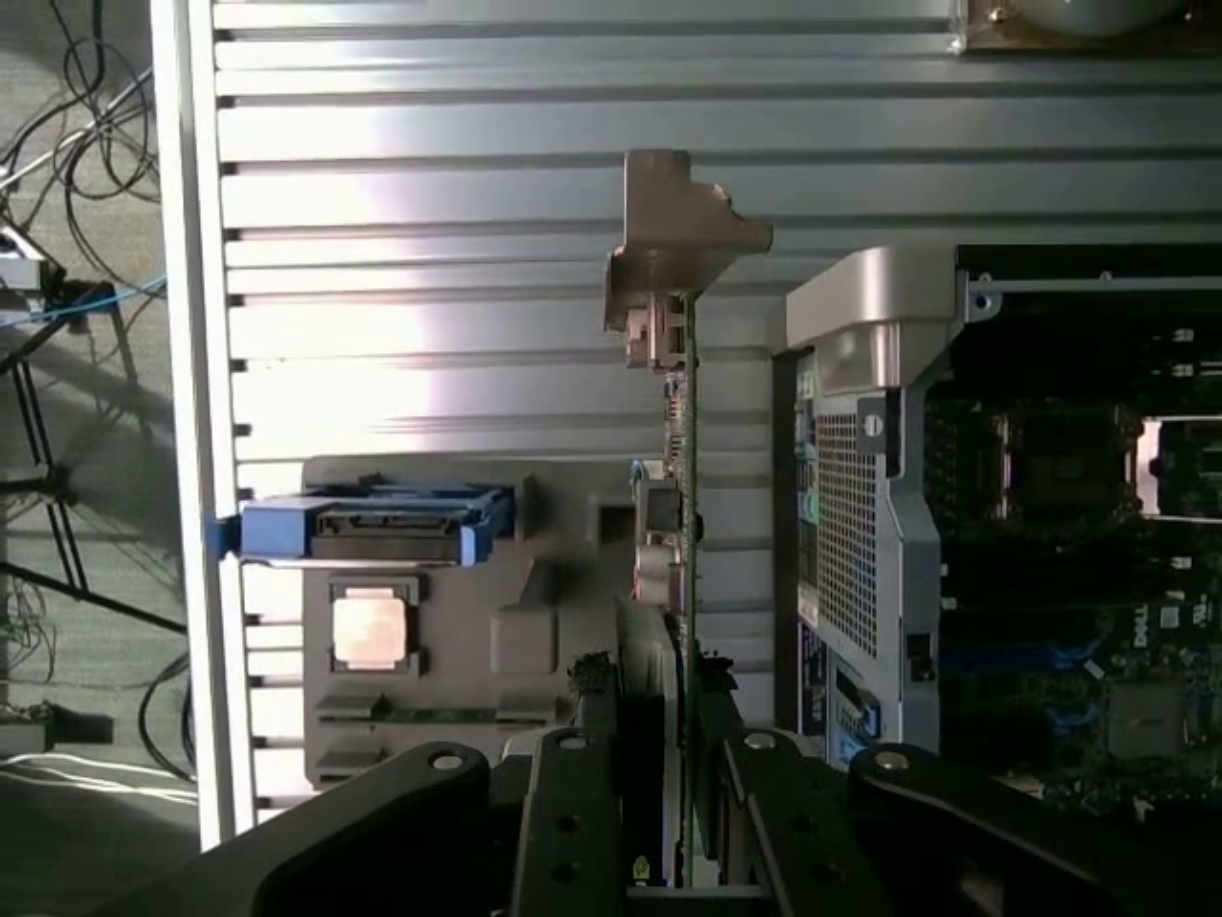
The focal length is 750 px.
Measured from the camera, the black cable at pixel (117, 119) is 129.5 cm away.
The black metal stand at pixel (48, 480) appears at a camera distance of 129.1 cm.
